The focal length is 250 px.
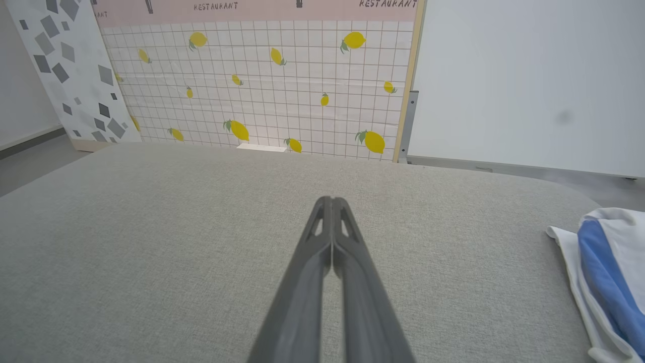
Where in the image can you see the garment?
[604,273]

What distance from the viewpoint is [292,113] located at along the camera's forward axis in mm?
1005

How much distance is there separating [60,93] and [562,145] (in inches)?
93.54

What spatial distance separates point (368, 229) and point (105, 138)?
1.615 meters

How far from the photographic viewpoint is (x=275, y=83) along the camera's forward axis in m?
0.958

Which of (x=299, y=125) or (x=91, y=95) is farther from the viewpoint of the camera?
(x=91, y=95)

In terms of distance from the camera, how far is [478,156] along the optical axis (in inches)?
43.38

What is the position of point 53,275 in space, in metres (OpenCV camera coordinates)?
(-0.311, 0.109, 0.272)

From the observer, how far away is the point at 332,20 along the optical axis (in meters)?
0.814

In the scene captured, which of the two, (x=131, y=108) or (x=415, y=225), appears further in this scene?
(x=131, y=108)

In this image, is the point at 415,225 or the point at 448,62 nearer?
the point at 415,225

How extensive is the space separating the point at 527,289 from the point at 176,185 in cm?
49.4

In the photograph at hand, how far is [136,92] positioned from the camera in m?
1.109

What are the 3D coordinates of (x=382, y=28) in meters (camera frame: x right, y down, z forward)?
(0.190, -0.489, 0.795)

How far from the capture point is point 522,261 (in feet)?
0.927

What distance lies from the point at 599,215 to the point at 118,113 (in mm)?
1657

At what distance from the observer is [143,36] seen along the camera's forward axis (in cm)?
96.5

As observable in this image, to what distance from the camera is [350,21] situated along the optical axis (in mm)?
804
